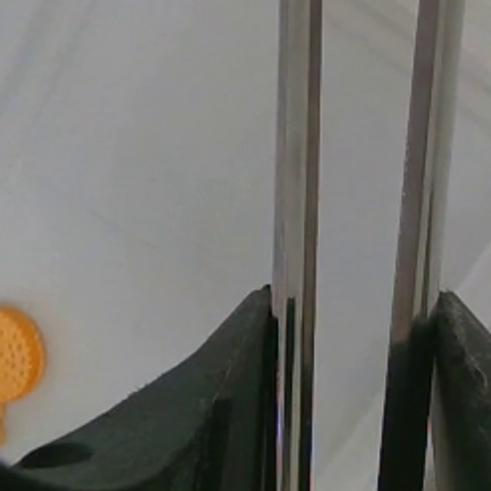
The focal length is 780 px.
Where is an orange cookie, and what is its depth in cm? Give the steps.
Pixel: (0, 338)
Edges: (0, 307), (0, 402)
Size in the image = 402 - 307 = 95 px
Physical size ≈ 4.8 cm
Depth = focal length * physical size / size in the image = 780 * 4.8 / 95 = 39.4 cm
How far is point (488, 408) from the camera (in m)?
0.089
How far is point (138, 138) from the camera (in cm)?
35.4
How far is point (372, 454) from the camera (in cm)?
34.3
